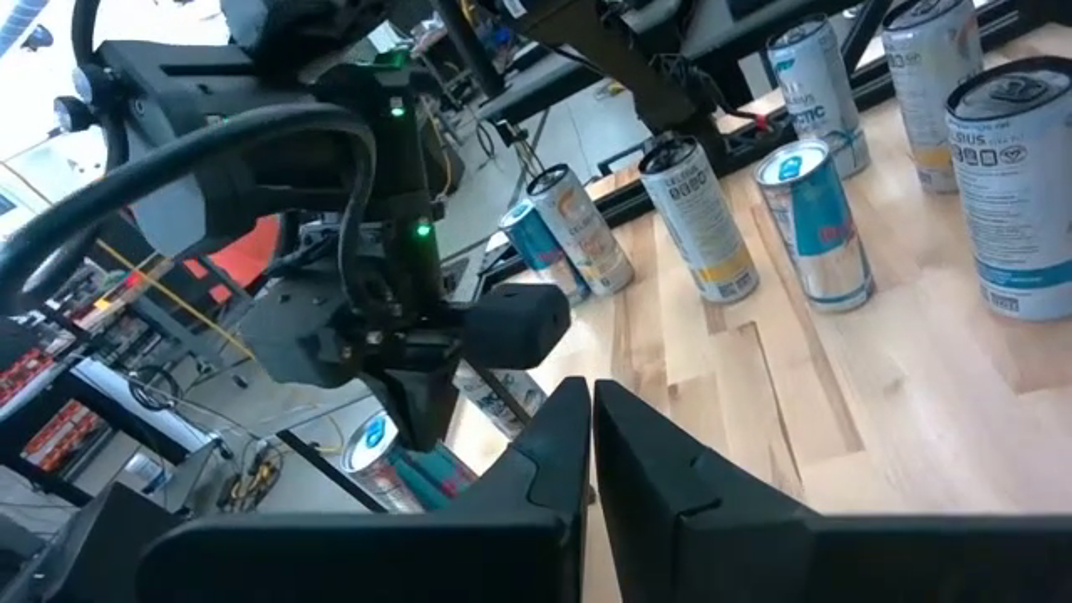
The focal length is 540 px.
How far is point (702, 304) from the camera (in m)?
0.543
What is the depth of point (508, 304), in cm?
26.4
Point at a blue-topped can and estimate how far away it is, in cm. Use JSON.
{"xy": [798, 178], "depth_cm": 37.6}
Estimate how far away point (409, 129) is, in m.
0.260
